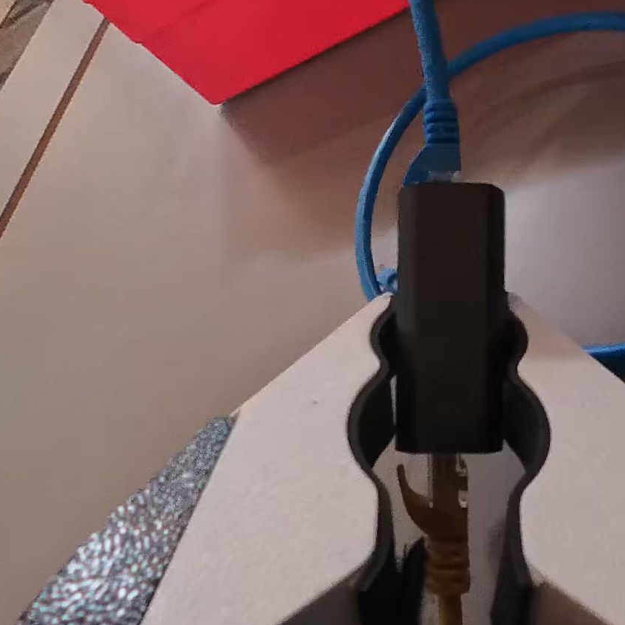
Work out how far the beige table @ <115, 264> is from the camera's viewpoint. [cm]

37 cm

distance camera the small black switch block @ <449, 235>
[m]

0.11 m

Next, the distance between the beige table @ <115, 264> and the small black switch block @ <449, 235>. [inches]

11 in

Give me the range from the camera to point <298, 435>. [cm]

9 cm

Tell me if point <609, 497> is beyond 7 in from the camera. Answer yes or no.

no

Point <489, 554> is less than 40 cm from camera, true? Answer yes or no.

yes

